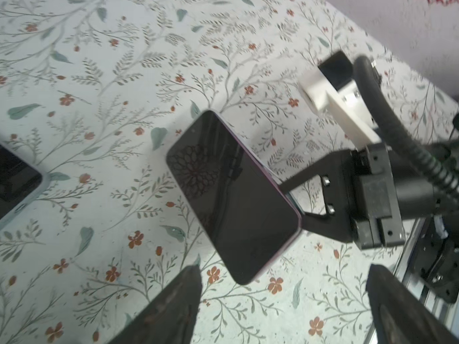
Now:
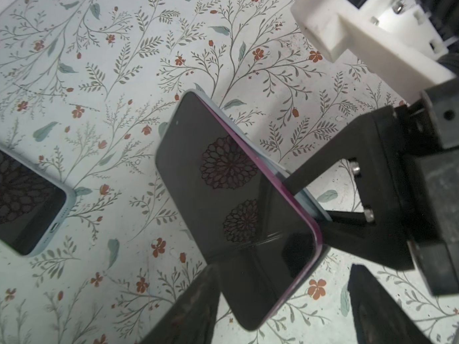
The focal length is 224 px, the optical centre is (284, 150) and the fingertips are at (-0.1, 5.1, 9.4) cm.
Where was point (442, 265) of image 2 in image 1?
[366, 231]
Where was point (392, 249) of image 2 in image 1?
[344, 230]
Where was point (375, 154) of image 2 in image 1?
[339, 174]
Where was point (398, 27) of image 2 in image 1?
[355, 105]
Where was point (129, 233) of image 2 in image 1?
[106, 223]
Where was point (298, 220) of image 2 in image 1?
[288, 211]
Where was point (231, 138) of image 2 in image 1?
[243, 151]
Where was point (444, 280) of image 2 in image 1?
[367, 239]
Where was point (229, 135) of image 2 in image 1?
[241, 148]
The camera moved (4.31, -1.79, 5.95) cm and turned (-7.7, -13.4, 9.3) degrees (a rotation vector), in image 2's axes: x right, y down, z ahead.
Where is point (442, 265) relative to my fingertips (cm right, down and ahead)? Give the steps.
In image 1: (366, 231)
Lens distortion: small
Without the rotation = (366, 231) rotated by (7.7, 13.4, -9.3) degrees = (439, 187)
Parallax in y = 187 - 265 = -78 px
Pixels from centre = 187 - 150 = 37 px
Depth = (focal length * move down - pixels from centre * move ahead) / parallax = (224 * (-1.79) - 37 * 5.95) / (-78) = (-400.96 - 220.15) / (-78) = -621.11 / (-78) = 8.0 cm
Right of the camera: about 5.6 cm
Down from the camera: about 3.9 cm
From the fingertips = (right, down, depth) - fingertips = (5.6, 3.9, 8.0) - (-0.1, 5.1, 9.4) = (5.7, -1.2, -1.4) cm
Between the fingers? no
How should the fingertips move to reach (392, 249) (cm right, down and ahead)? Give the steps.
In image 1: (344, 230)
Lens distortion: small
Without the rotation = (344, 230) rotated by (7.7, 13.4, -9.3) degrees = (412, 188)
Parallax in y = 188 - 249 = -61 px
Pixels from centre = 188 - 150 = 38 px
Depth = (focal length * move down - pixels from centre * move ahead) / parallax = (224 * (-1.79) - 38 * 5.95) / (-61) = (-400.96 - 226.1) / (-61) = -627.06 / (-61) = 10.3 cm
Right of the camera: about 5.0 cm
Down from the camera: about 4.3 cm
From the fingertips = (right, down, depth) - fingertips = (5.0, 4.3, 10.3) - (-0.1, 5.1, 9.4) = (5.1, -0.8, 0.9) cm
Between the fingers? no
